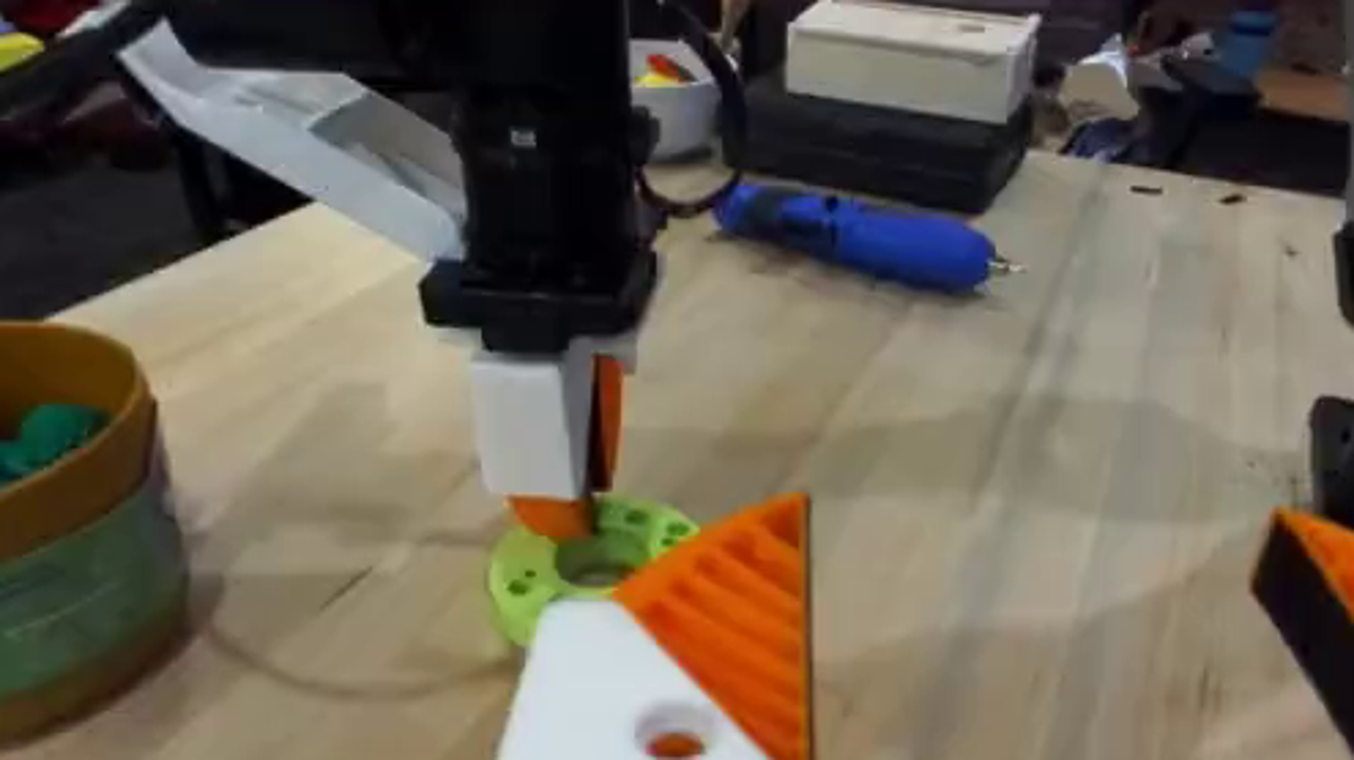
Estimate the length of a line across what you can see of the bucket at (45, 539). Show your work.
True size ≈ 14.8 cm
Edge pixels: (62, 326), (62, 723)
Size in pixels = 723 - 326 = 397 px
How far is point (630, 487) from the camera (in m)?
0.476
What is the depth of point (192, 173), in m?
2.472
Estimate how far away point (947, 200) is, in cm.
78.4
